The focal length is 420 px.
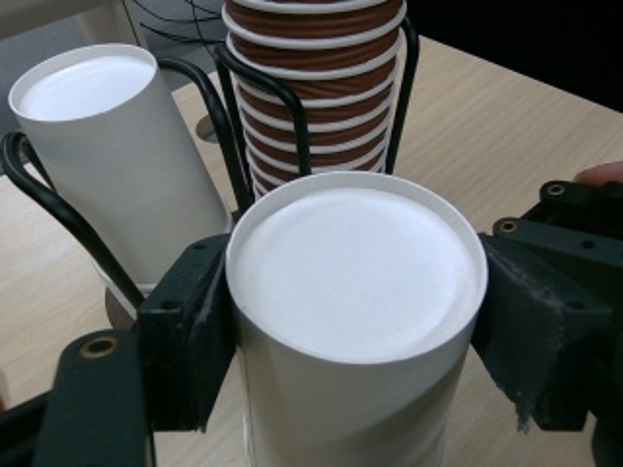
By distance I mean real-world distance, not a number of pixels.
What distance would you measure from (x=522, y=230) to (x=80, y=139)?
0.153 metres

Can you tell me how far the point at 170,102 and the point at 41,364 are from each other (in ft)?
0.578

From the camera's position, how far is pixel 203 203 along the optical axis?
19.4 centimetres

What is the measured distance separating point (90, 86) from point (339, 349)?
0.137 meters

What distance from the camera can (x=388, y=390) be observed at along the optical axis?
76 millimetres

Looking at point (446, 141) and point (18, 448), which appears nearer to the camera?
point (18, 448)

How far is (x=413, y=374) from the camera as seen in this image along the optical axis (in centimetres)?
7.5

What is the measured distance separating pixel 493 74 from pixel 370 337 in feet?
1.334

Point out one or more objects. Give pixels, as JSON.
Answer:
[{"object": "black wire rack", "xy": [65, 209]}]

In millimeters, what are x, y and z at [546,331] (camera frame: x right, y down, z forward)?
(40, 17, 70)

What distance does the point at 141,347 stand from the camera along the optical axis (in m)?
0.069

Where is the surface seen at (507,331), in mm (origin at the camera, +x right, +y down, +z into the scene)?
(39, 19, 82)

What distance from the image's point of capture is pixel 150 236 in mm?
181

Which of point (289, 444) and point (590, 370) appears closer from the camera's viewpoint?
point (590, 370)

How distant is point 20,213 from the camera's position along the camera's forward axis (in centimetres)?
32.1

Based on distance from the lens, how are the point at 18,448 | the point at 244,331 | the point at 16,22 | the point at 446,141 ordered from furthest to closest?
the point at 16,22
the point at 446,141
the point at 244,331
the point at 18,448

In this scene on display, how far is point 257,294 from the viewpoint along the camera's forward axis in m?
0.085

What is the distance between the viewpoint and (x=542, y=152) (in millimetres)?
333
